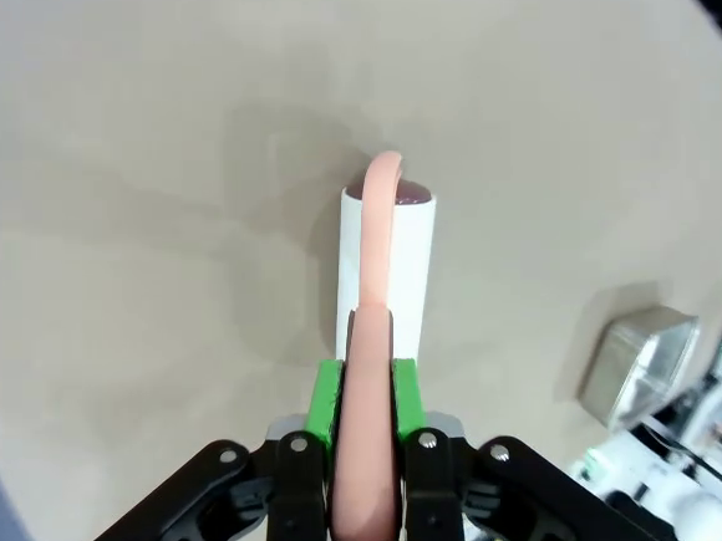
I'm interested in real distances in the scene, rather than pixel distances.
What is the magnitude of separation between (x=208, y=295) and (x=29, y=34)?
147mm

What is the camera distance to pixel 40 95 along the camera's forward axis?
0.139m

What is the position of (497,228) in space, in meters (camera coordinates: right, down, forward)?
(0.089, -0.027, 0.284)

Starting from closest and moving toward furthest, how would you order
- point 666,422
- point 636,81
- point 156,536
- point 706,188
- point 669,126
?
point 156,536 < point 636,81 < point 669,126 < point 706,188 < point 666,422

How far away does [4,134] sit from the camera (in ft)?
0.450

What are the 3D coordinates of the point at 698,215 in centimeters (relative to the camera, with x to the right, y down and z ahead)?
(43.5, -6.9, 46.4)

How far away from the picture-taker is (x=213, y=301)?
0.212 meters

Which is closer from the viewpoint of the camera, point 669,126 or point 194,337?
point 194,337

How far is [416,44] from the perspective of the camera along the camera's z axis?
20.9 centimetres

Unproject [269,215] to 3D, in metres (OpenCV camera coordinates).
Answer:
(-0.043, -0.026, 0.210)

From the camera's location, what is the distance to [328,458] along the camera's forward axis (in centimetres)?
10.7

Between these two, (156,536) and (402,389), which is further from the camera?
(402,389)

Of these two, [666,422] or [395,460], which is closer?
[395,460]

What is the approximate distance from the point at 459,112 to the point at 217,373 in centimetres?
19.5

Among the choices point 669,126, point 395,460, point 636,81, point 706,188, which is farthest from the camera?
point 706,188

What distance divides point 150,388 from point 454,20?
253 mm

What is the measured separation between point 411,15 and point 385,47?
0.024 meters

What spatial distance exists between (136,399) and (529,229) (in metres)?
0.270

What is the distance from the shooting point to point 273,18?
173 millimetres

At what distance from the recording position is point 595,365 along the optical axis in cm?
42.2

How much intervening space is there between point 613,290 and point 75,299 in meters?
0.436

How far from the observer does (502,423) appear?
384 millimetres

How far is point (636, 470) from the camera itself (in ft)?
2.527
